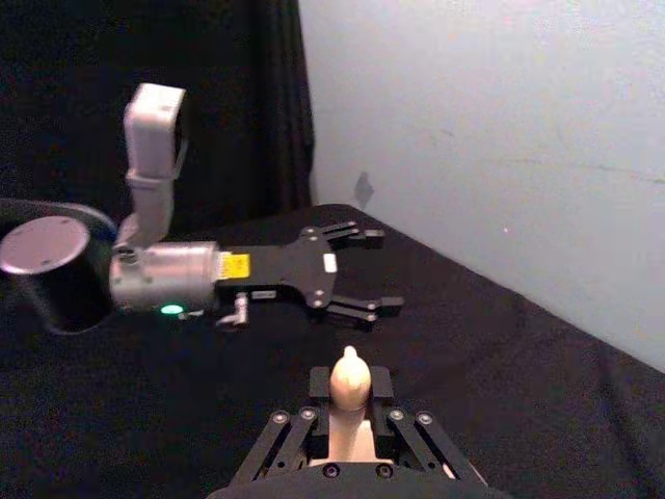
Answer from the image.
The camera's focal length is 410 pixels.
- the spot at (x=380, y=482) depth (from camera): 93 millimetres
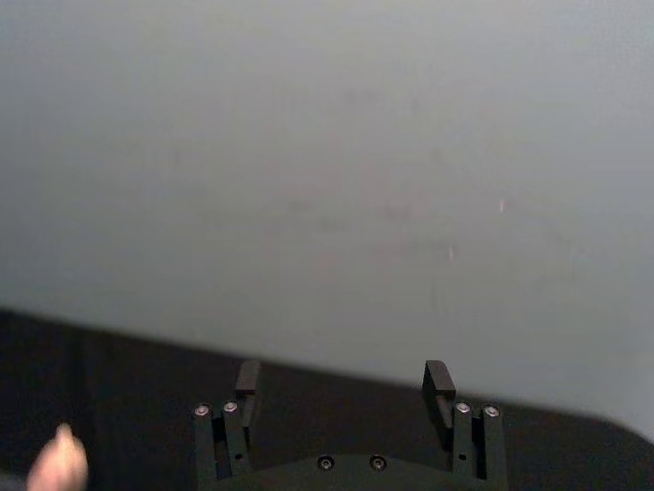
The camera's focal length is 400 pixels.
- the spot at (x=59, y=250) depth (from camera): 458 millimetres
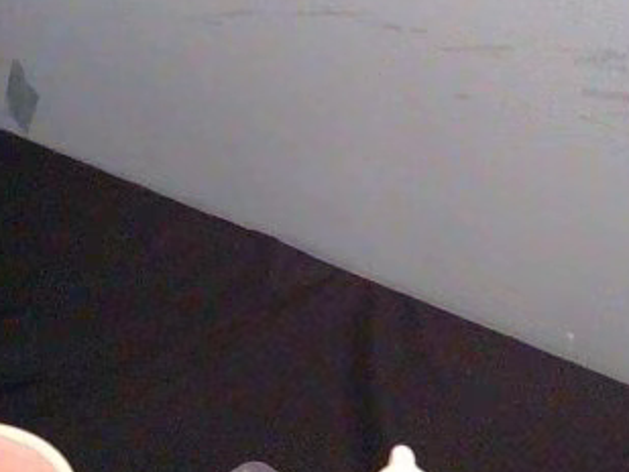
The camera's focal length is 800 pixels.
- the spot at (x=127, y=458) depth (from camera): 401 millimetres
